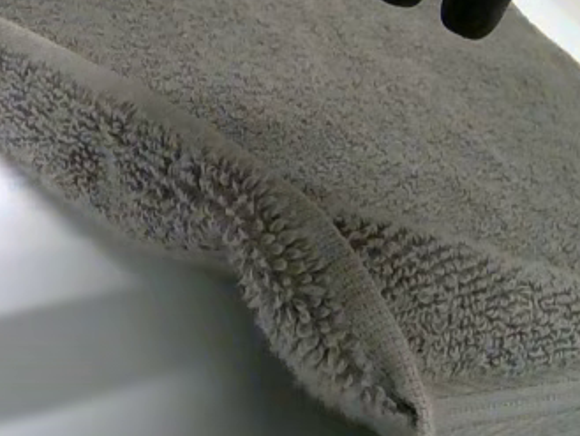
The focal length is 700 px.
Work out how far the spot at pixel x=515, y=135 is from the camera's viewpoint. In centimetres, please. Number only.
34.1
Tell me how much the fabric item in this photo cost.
Can't tell from the photo.
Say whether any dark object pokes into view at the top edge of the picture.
Yes, near the top right.
Judging by depth only, is the spot at pixel x=438, y=75 nearer to the viewer than the spot at pixel x=203, y=315? Write 1 for yes and 0 for no.
0
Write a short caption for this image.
A grey terry towel with a folded edge lies on a smooth white surface.
Tell me the distance from the viewpoint to the towel at x=171, y=30. In centimetres, please. Number only.
25.7
Pick the farther one: the spot at pixel x=346, y=0 or the spot at pixel x=22, y=332.
spot at pixel x=346, y=0
